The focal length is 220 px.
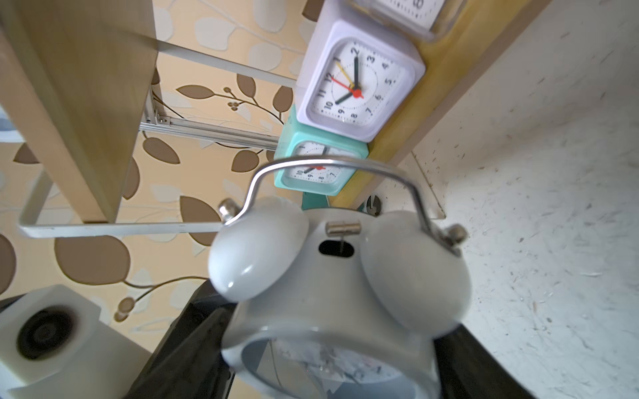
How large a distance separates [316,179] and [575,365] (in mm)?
254

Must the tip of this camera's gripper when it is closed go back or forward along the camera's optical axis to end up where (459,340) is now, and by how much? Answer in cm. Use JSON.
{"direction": "back", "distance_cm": 2.3}

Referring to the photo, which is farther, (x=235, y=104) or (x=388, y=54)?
(x=235, y=104)

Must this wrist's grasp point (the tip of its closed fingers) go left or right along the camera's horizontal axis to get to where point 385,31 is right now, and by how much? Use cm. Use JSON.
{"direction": "right", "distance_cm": 3.0}

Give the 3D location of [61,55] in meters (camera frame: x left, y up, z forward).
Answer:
(0.118, 0.058, 0.100)

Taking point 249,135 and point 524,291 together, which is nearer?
point 524,291

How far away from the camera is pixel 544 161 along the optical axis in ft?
0.664

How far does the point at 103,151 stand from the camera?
5.14 inches

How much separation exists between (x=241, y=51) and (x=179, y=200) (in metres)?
0.386

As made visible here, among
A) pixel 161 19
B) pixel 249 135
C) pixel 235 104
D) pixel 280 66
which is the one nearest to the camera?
pixel 161 19

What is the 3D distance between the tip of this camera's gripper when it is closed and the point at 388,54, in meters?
0.125

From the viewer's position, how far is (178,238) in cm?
57.2

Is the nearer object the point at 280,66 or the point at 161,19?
the point at 161,19

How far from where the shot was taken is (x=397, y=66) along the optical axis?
0.395ft

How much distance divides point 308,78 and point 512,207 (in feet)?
0.752

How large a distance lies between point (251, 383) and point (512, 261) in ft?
0.826

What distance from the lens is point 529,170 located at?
21.2 centimetres

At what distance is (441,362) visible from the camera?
0.073 meters

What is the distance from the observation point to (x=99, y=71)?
0.132 m

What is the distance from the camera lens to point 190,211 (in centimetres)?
59.9

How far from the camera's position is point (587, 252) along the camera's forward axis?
17.8 centimetres

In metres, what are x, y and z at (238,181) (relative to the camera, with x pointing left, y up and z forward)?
(0.267, 0.040, 0.694)

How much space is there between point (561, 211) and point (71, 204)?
0.345 metres

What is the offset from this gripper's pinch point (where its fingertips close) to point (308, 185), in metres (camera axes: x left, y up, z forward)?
(0.015, 0.059, 0.101)

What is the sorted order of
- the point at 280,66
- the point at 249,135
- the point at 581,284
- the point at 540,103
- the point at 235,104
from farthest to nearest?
the point at 249,135
the point at 235,104
the point at 280,66
the point at 540,103
the point at 581,284

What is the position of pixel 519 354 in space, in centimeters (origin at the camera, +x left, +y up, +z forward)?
(-18.5, -14.2, 21.3)

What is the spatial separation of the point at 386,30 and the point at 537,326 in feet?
0.868
